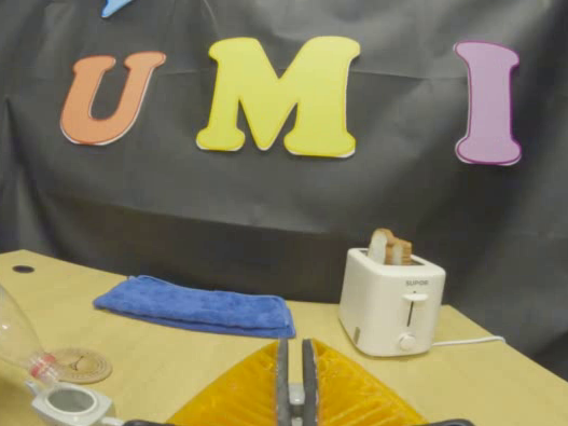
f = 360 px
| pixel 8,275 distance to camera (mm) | 672 |
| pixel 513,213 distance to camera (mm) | 615 |
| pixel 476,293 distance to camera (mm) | 658 |
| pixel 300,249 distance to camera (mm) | 755 |
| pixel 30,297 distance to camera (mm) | 579 |
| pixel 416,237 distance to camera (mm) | 689 |
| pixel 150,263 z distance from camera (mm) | 843 |
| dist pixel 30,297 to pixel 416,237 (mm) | 816 |
